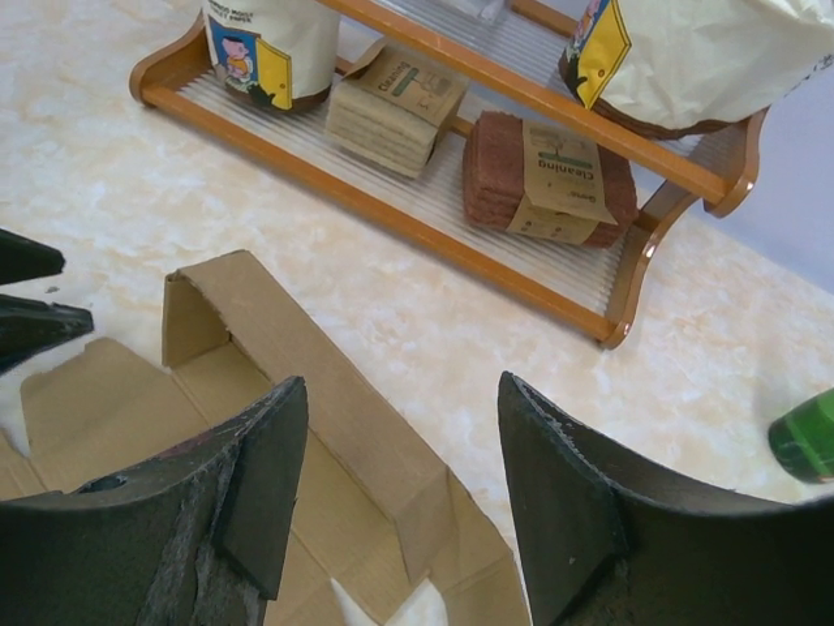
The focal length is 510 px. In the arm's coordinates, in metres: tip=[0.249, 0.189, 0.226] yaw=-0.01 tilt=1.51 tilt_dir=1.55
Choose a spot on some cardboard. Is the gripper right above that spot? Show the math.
Cardboard: at (388, 507)
Where the gripper would land: (329, 547)
Gap right in the picture ~ 0.018 m
Gap up in the picture ~ -0.002 m
Picture right, in the arm's axes = (cos(yaw), sin(yaw)) = (cos(-0.01), sin(-0.01)) = (1.000, -0.010)
Picture up, in the arm's axes = (-sin(yaw), cos(yaw)) = (0.010, 1.000)
Move = gap right * picture right + gap up * picture up = 0.018 * (1.000, -0.010) + (-0.002) * (0.010, 1.000) = (0.018, -0.002) m
Target = tip + move = (0.249, 0.189) + (0.018, -0.002) = (0.267, 0.187) m
Distance to move = sqrt(0.018**2 + (-0.002)**2) = 0.018 m
Lined up (within 0.02 m)? 0.018 < 0.02, so yes
